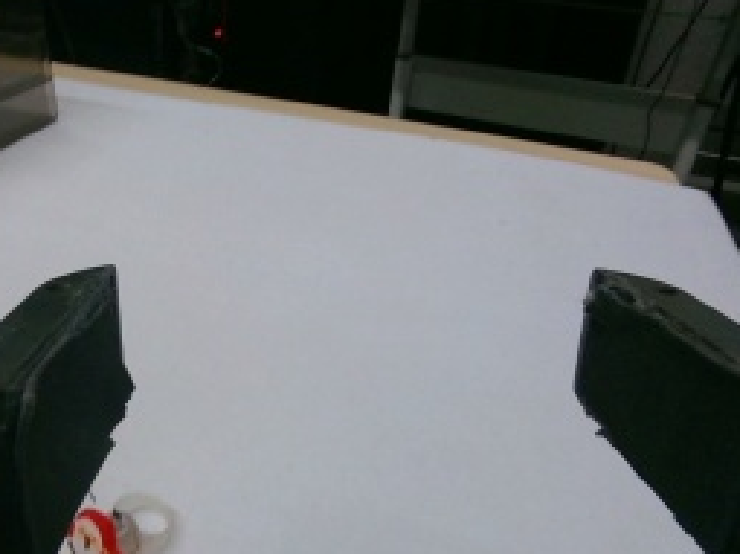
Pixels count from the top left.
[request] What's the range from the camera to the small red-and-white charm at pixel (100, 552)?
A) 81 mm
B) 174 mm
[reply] B)
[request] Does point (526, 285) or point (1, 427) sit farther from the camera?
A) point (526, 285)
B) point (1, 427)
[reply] A)
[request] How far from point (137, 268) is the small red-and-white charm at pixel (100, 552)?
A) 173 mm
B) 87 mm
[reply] A)
